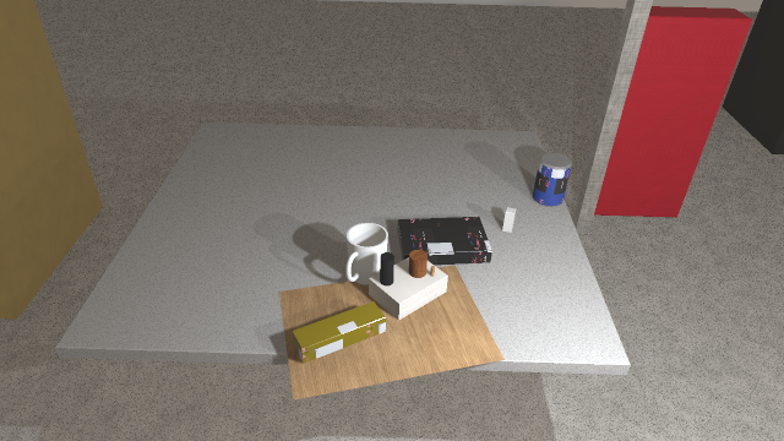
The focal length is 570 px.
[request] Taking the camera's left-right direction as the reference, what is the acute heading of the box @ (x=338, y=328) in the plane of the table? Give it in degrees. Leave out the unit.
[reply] 29
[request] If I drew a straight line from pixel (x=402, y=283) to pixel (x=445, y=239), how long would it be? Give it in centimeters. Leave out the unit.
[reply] 17.7
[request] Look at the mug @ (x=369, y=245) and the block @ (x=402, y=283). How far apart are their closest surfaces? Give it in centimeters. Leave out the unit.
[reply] 1.4
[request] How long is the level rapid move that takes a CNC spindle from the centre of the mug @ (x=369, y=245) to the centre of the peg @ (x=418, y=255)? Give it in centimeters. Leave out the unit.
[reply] 10.6
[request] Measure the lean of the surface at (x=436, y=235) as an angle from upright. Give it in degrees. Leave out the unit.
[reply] 90
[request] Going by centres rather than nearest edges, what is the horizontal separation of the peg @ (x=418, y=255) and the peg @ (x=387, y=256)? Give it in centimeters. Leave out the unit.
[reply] 6.5
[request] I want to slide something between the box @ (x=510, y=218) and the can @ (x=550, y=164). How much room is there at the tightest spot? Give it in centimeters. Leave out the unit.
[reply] 12.5
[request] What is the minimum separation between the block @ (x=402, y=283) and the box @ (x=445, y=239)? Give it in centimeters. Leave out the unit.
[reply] 0.8
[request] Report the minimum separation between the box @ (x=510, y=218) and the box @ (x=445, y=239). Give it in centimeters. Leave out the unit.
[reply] 5.2
